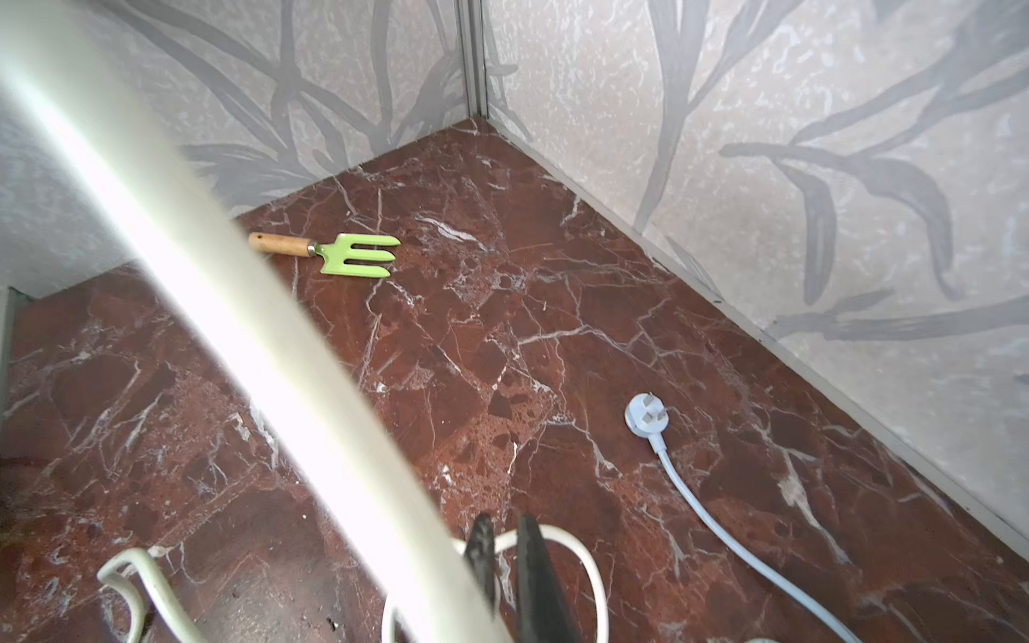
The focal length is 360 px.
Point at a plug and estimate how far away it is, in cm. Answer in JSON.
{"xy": [645, 411], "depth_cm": 33.9}
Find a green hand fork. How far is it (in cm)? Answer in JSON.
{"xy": [337, 253], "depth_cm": 48.0}
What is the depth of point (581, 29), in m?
0.439
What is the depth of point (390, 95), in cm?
59.9
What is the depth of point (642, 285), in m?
0.441
